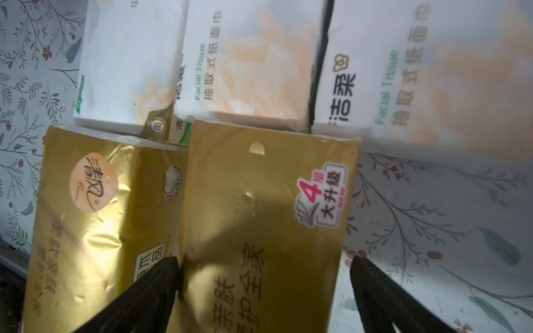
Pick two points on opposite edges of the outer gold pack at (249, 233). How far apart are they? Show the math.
Real span ≈ 7.0 cm
Endpoints: (181, 225), (342, 245)
Span in pixels = sqrt((342 - 181)^2 + (245 - 225)^2) = 162 px
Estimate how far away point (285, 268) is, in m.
0.07
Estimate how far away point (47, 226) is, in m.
0.11
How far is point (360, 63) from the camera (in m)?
0.09
